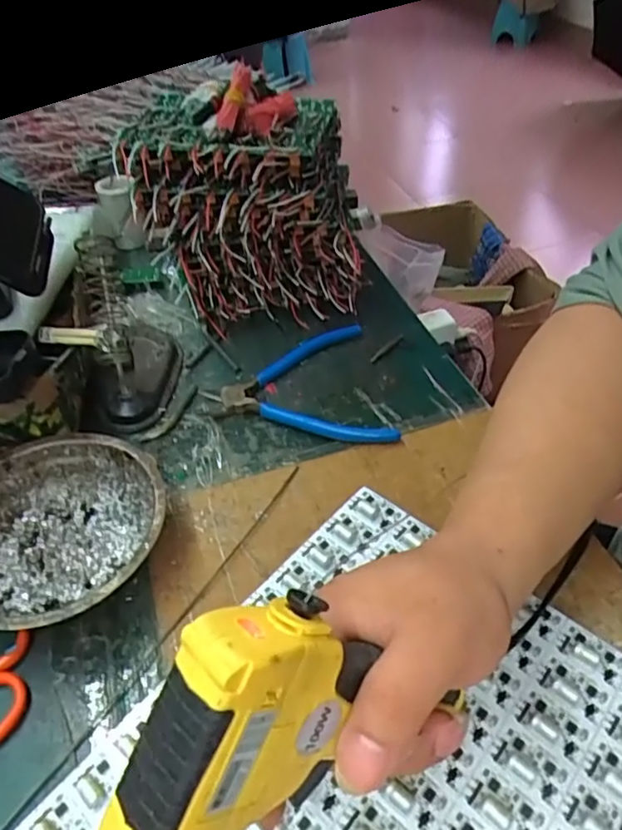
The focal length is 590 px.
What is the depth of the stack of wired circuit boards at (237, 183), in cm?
48.4
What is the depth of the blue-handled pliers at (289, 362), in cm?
45.3
